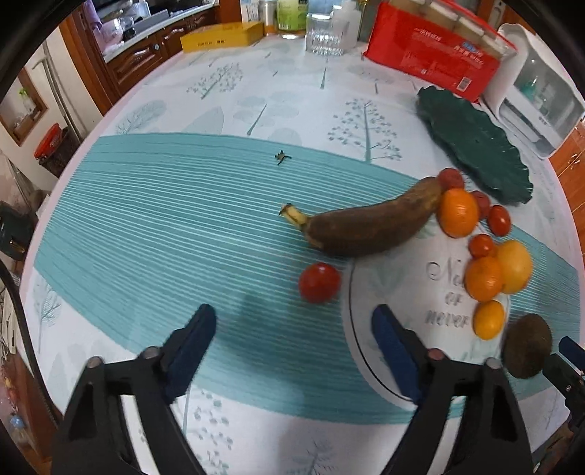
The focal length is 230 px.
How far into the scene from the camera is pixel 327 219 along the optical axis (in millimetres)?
153

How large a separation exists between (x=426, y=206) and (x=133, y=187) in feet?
0.917

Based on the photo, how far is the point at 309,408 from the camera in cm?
12.3

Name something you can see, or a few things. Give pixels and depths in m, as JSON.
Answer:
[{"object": "brown banana", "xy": [369, 227], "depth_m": 0.146}, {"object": "small red tomato", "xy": [319, 282], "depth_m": 0.139}]

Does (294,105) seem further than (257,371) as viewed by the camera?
Yes

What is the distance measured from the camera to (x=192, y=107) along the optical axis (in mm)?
245

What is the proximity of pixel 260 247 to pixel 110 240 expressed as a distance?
15.5 centimetres

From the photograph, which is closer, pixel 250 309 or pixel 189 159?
pixel 250 309

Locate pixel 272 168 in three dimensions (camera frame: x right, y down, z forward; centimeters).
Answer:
(-1.8, -6.4, 20.1)

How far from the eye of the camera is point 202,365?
0.436ft

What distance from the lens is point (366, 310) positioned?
0.153m

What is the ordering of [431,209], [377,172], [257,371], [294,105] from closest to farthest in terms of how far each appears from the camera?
[257,371] < [431,209] < [377,172] < [294,105]

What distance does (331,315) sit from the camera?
0.495ft

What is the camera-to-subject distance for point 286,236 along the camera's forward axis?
17.4 centimetres

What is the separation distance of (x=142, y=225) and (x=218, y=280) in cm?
9.6

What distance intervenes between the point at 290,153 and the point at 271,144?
0.023 meters

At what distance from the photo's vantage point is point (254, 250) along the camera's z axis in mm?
169

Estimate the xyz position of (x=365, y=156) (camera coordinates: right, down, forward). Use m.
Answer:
(0.074, -0.084, 0.212)
